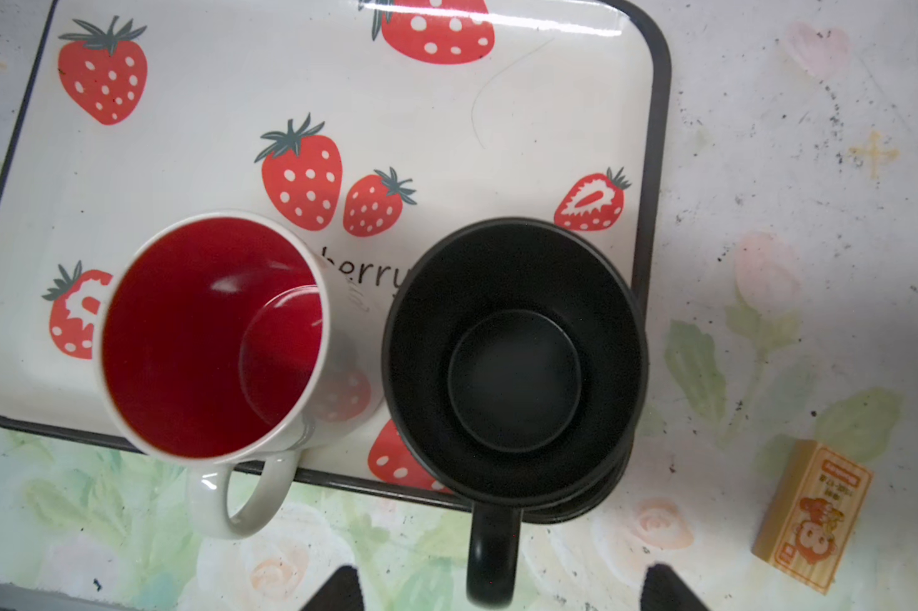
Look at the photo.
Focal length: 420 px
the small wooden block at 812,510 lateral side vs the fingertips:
right
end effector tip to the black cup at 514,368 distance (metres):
0.131
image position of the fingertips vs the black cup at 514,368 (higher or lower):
lower
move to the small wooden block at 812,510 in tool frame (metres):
right by 0.149 / down by 0.065 / forward by 0.082
